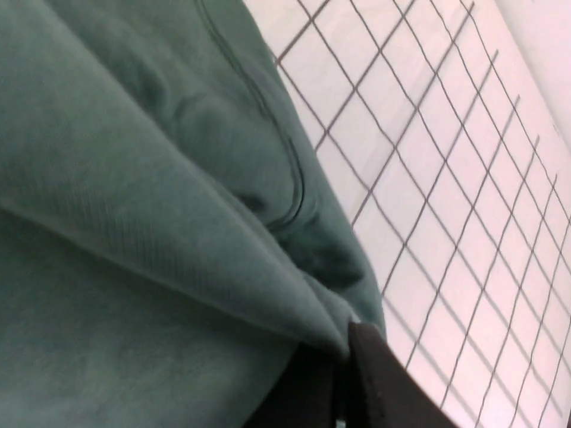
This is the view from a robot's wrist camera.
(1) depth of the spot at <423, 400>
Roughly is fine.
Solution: 3 inches.
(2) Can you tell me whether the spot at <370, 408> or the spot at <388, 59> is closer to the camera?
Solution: The spot at <370, 408>.
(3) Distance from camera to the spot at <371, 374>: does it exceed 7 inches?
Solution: No.
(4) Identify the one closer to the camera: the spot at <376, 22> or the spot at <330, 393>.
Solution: The spot at <330, 393>.
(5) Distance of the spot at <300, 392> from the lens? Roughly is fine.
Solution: 3 inches.
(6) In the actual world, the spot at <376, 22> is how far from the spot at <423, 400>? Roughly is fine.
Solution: 15 inches.
